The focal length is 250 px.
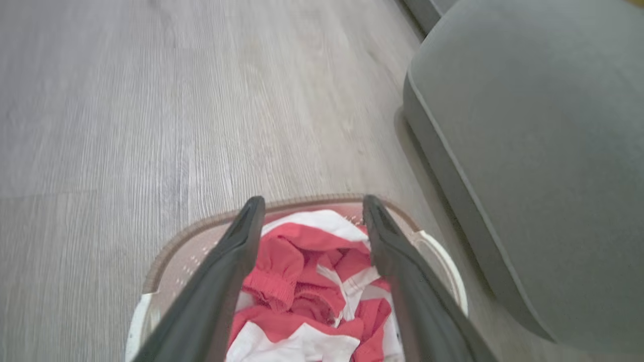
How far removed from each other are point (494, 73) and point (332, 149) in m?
0.294

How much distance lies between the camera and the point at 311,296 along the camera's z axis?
27.8 cm

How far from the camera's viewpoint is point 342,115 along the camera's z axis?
0.558 m

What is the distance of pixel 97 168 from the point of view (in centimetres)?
36.2

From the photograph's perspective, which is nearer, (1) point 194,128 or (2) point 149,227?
(2) point 149,227

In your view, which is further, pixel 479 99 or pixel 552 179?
pixel 479 99

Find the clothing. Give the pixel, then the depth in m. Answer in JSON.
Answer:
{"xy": [311, 281], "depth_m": 0.274}

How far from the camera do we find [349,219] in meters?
0.300

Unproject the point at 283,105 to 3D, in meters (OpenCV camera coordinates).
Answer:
(-0.078, -0.143, 0.520)

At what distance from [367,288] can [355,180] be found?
0.688 feet

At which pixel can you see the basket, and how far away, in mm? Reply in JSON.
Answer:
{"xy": [171, 252], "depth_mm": 212}

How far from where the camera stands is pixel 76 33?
0.451 m

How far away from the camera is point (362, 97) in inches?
23.77

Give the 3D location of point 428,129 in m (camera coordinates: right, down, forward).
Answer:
(0.209, -0.083, 0.472)

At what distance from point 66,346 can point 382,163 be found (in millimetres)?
551

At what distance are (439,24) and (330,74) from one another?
0.841 ft

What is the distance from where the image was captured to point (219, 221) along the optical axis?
234 millimetres

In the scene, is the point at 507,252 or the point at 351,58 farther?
the point at 351,58

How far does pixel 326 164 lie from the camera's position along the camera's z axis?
48.5cm
